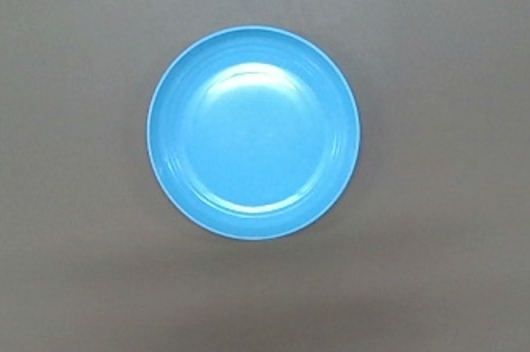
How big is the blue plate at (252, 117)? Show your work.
Real span ≈ 19.8 cm
Edges: (253, 26), (253, 239)
Span in pixels = 239 - 26 = 213 px
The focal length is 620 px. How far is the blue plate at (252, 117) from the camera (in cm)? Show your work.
Depth = focal length · real span / span in pixels = 620 · 19.8 / 213 = 57.6 cm
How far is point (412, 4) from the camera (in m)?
0.574
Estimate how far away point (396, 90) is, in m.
0.591
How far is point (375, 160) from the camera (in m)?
0.606
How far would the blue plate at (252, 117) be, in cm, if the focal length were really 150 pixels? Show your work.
Depth = focal length · real span / span in pixels = 150 · 19.8 / 213 = 13.9 cm
